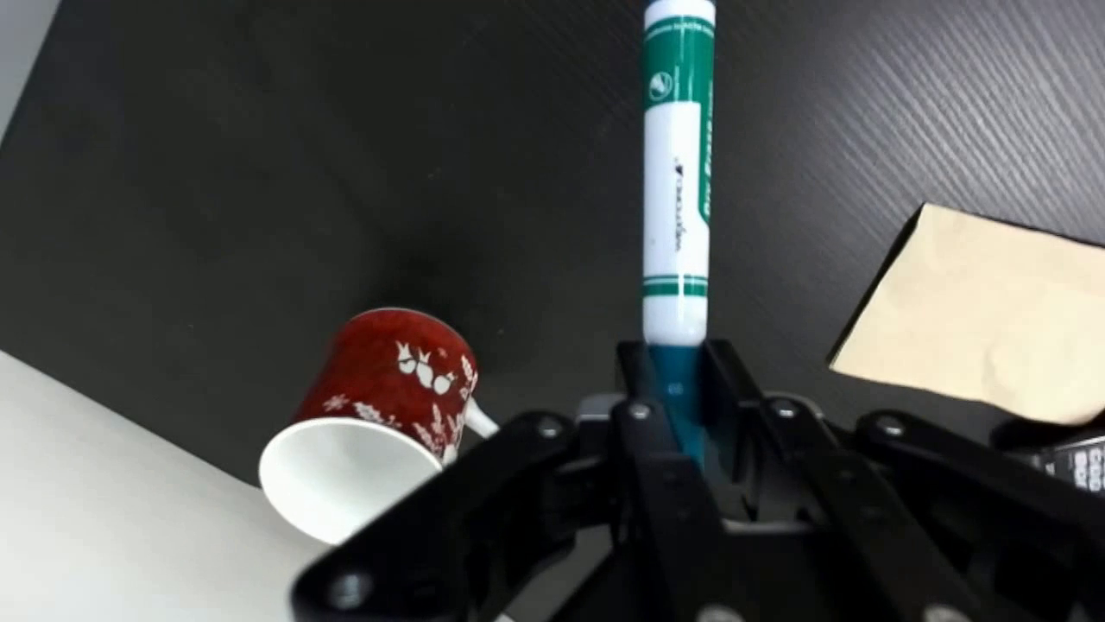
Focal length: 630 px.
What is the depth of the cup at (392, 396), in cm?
31.6
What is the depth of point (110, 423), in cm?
49.7
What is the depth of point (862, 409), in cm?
40.0
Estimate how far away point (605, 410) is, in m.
0.137
